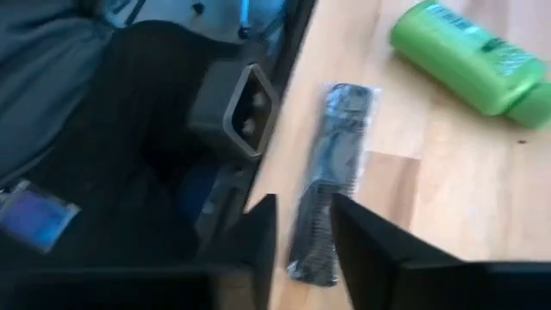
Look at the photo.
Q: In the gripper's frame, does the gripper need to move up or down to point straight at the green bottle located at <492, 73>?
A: up
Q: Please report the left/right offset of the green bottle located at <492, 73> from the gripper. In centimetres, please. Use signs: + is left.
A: -10.5
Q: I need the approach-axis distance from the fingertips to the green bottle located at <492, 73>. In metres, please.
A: 0.062
